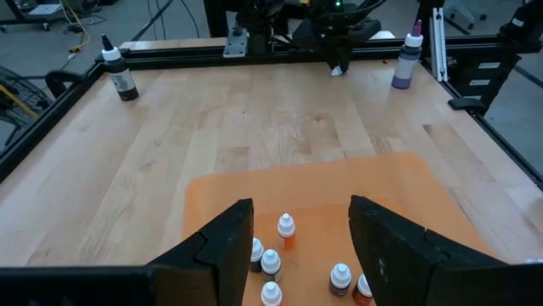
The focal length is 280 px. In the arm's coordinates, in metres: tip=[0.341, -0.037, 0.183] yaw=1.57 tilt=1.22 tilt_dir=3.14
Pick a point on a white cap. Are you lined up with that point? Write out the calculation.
White cap: at (340, 274)
Going straight down, the gripper lands: below the picture
Offset right in the picture ≈ 0.045 m
Offset up in the picture ≈ 0.040 m
Picture right, in the arm's axes = (cos(yaw), sin(yaw)) = (cos(1.57), sin(1.57)) = (0.001, 1.000)
Picture up, in the arm's axes = (-sin(yaw), cos(yaw)) = (-1.000, 0.001)
Move = offset right × picture right + offset up × picture up = 0.045 × (0.001, 1.000) + 0.040 × (-1.000, 0.001) = (-0.040, 0.045) m
Goal = tip + move = (0.341, -0.037) + (-0.040, 0.045) = (0.301, 0.008) m
Distance to move = √((-0.040)² + 0.045²) = 0.060 m
Lined up (within 0.02 m)? 0.060 ≥ 0.02, so no
